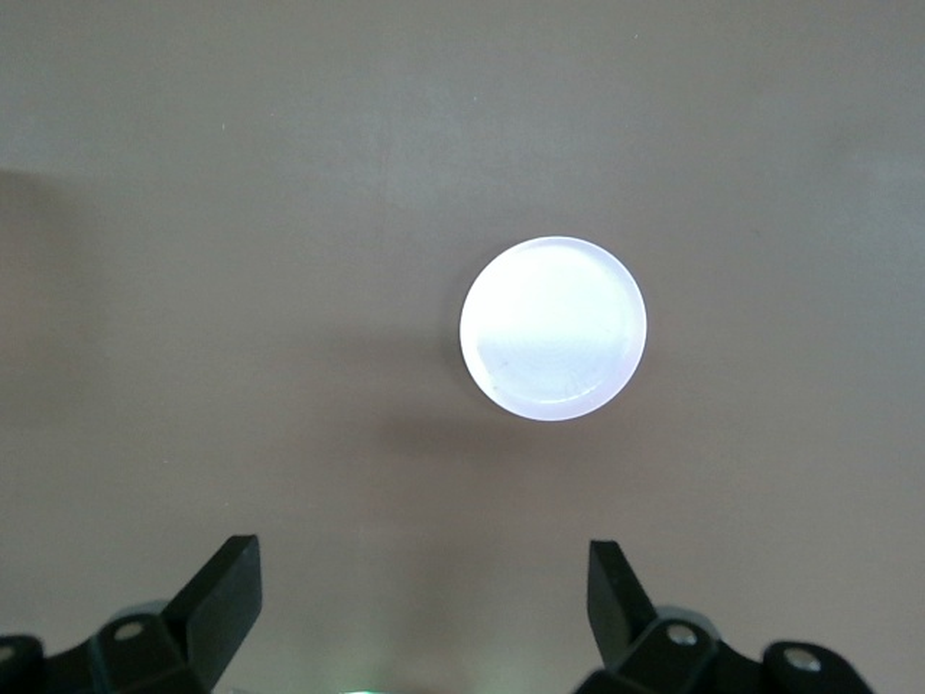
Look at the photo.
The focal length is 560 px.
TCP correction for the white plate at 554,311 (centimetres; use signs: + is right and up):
(10.4, 5.1)
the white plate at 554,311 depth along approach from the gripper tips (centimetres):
41.2
